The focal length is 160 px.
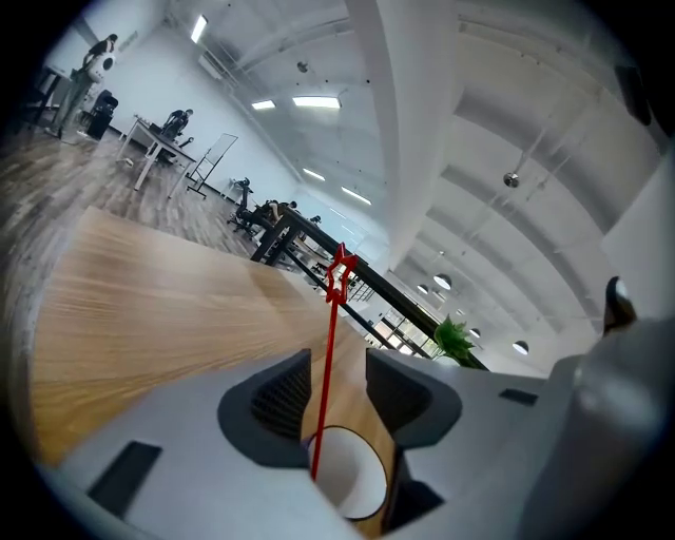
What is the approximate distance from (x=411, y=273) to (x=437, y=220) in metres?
2.693

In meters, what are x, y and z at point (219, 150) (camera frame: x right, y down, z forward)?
(-2.959, -3.017, 2.890)

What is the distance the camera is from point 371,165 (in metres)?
3.912

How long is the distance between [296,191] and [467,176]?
232.95 inches

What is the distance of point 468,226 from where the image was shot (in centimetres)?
325.8

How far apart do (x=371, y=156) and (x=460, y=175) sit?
7.306 feet

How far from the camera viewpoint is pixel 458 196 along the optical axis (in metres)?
2.801

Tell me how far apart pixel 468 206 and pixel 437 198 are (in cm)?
84.1

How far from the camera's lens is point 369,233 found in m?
5.443

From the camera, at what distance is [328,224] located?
5.792m

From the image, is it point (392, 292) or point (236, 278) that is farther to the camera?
point (392, 292)

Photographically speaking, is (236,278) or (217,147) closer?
(236,278)

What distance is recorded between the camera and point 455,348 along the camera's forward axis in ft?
1.271

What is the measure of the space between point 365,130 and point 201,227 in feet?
12.555

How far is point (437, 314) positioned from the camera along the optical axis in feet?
18.841

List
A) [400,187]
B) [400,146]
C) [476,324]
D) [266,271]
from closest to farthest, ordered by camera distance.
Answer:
[266,271] → [400,146] → [400,187] → [476,324]

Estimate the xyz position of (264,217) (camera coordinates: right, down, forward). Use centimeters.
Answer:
(-164.5, -117.3, 329.3)

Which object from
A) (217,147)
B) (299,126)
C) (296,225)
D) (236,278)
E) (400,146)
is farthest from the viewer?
(299,126)

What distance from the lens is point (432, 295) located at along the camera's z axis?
580.9cm

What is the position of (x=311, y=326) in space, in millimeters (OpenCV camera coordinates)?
(-74, 160, 433)

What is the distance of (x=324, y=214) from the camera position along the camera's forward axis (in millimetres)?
5865

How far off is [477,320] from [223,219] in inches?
355.66

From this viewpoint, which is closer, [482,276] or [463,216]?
[463,216]
